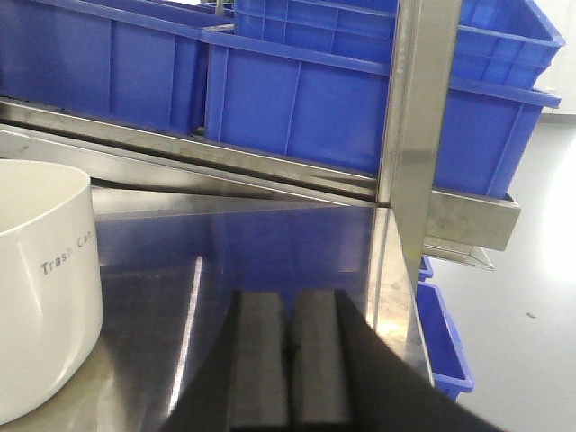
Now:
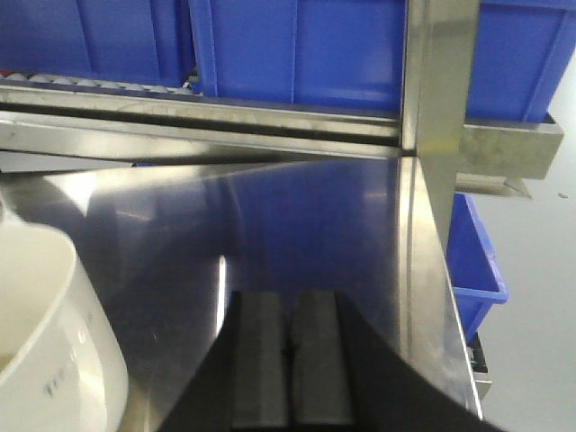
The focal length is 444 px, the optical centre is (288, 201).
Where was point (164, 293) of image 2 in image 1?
[145, 278]
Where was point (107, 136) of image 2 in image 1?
[113, 159]
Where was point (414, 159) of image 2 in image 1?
[388, 210]
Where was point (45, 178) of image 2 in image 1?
hidden
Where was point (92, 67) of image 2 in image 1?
[110, 110]
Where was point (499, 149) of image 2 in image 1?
[465, 218]
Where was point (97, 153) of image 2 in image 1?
[100, 175]
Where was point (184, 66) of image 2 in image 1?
[192, 121]
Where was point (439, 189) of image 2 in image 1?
[410, 242]
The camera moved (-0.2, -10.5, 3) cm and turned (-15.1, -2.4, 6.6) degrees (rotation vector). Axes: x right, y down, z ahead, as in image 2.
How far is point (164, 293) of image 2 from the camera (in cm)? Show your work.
Same point in image 1: (145, 278)
Lens distortion: small
With the camera's turn undone = (145, 278) rotated by (15.1, 2.4, -6.6) degrees = (170, 175)
Shift in y = 175 - 293 = -118 px
Pixels from centre = 175 - 201 = -26 px
Depth = (focal length * move down - pixels from centre * move ahead) / shift = (444 * (-10.5) - (-26) * 3) / (-118) = (-4662 - (-78)) / (-118) = -4584 / (-118) = 38.8 cm
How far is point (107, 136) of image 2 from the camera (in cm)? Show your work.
Same point in image 1: (113, 159)
Lens distortion: small
With the camera's turn undone = (113, 159) rotated by (15.1, 2.4, -6.6) degrees = (114, 58)
Shift in y = 58 - 136 = -78 px
Pixels from centre = 58 - 201 = -143 px
Depth = (focal length * move down - pixels from centre * move ahead) / shift = (444 * (-10.5) - (-143) * 3) / (-78) = (-4662 - (-429)) / (-78) = -4233 / (-78) = 54.3 cm
